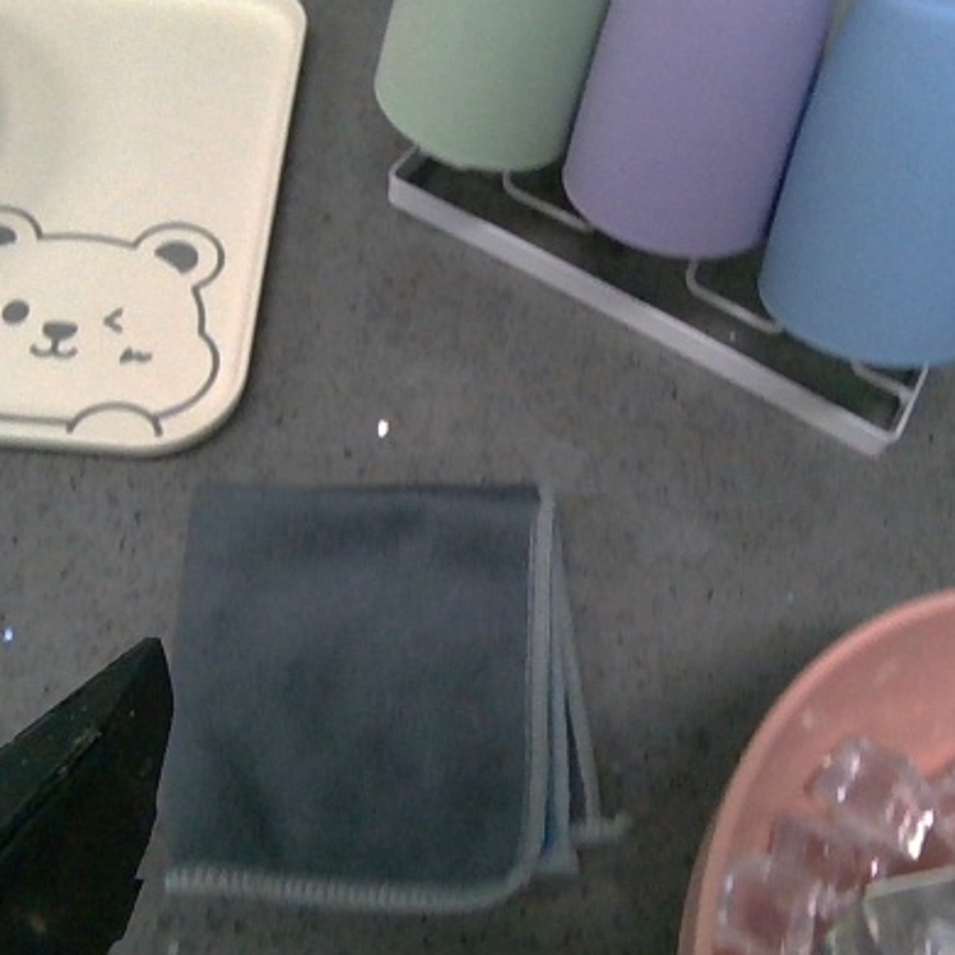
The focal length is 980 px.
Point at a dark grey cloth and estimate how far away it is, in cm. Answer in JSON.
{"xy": [379, 733], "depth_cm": 28.4}
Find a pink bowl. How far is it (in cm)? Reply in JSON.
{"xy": [895, 680], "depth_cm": 25.5}
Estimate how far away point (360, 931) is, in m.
0.26
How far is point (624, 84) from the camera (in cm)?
30.5
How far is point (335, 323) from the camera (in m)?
0.38
